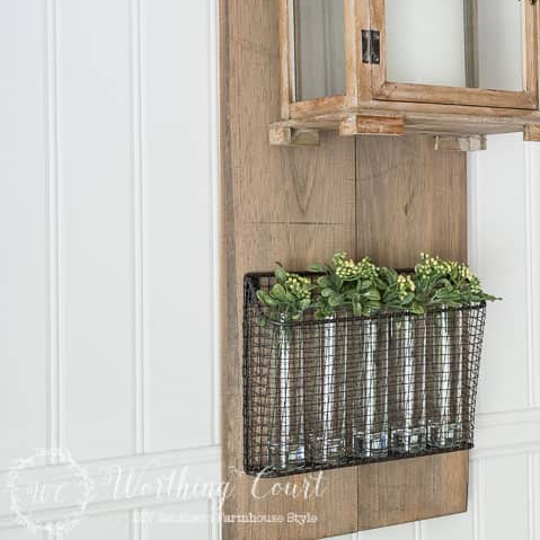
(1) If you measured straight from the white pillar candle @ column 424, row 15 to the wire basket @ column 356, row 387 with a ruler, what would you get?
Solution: 40.7 cm.
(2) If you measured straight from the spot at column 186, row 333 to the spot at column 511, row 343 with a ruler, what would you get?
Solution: 43.7 cm.
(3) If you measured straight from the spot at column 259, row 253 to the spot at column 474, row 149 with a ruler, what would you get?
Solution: 30.1 cm.
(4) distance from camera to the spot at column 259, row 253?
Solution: 186.0 cm.
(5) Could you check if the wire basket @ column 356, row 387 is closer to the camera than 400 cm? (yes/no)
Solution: Yes.
